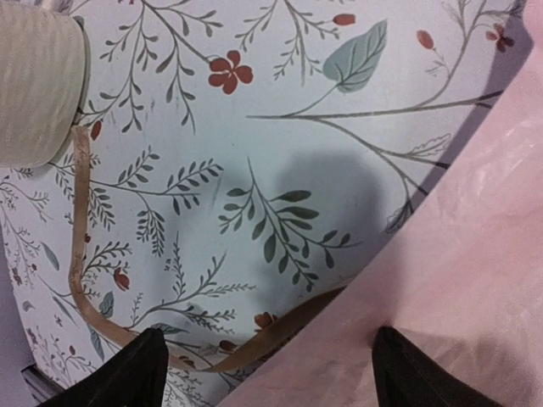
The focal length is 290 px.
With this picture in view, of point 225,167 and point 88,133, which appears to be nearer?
point 225,167

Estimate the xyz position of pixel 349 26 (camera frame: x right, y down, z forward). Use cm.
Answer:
(3.0, -6.4, 9.1)

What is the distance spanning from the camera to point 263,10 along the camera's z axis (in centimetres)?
9.9

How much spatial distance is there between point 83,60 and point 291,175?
12.9 centimetres

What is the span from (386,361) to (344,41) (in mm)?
113

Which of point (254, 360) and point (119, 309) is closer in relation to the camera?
point (254, 360)

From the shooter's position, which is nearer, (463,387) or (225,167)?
(463,387)

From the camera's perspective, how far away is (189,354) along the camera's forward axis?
0.128 meters

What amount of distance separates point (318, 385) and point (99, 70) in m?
0.187

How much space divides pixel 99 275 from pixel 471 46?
206mm

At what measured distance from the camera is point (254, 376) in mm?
115

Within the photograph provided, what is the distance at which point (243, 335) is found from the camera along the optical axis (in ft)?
0.385

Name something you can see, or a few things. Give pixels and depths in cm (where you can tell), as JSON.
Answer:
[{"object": "cream ribbed roll", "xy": [34, 85], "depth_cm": 9.9}, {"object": "tan raffia string", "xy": [81, 254]}, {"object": "flowered tablecloth", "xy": [254, 127], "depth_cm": 10.5}]

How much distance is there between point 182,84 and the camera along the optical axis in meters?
0.112

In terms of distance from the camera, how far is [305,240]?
4.13 inches

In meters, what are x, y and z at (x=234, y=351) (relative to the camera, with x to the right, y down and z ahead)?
(-0.016, 0.070, 0.120)

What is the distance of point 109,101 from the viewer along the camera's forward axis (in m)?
0.125

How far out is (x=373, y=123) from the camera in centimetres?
9.3
